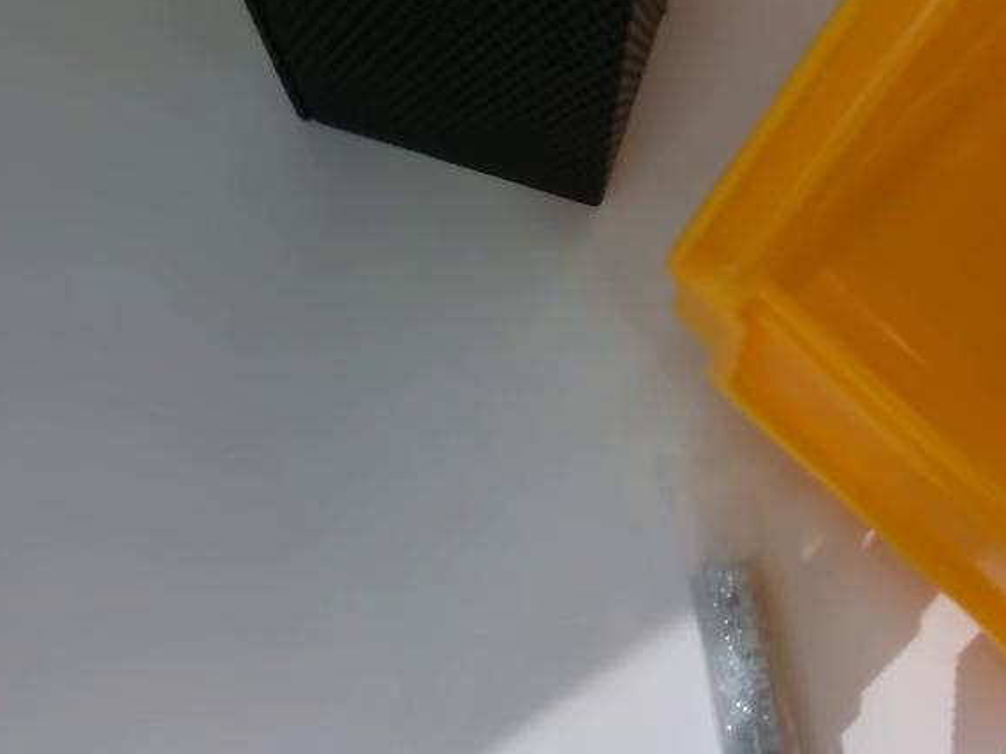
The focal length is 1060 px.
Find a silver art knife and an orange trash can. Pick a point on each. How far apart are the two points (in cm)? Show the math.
Silver art knife: pixel (746, 659), depth ≈ 20.4 cm
Orange trash can: pixel (895, 312), depth ≈ 22.8 cm
Difference in the image plane ≈ 7.6 cm
Depth difference = 22.8 − 20.4 = 2.4 cm
Total distance = √(difference in the image plane² + depth difference²) = √(7.6² + 2.4²) = 8.0 cm
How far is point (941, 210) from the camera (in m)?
0.234
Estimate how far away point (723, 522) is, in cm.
21.7
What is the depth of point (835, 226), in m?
0.224
